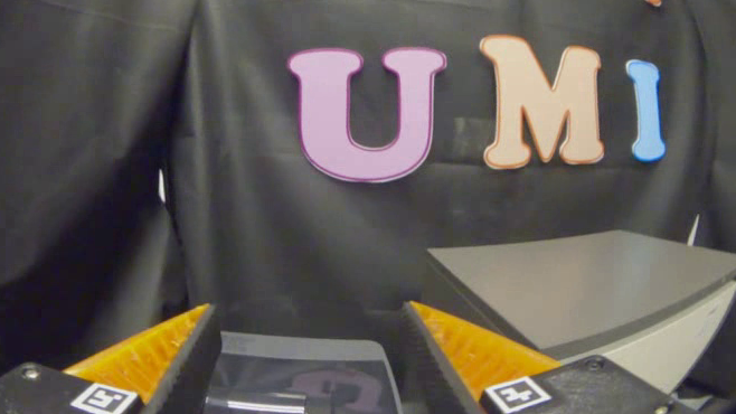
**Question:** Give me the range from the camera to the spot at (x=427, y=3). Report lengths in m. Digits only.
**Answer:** 0.589

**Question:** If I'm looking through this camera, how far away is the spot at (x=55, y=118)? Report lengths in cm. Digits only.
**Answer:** 31.8

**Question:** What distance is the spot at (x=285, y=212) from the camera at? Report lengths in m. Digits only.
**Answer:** 0.609

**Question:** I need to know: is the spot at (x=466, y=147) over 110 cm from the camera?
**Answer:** no

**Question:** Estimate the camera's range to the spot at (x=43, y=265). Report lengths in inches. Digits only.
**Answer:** 12.1

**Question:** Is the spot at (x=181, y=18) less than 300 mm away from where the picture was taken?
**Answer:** no

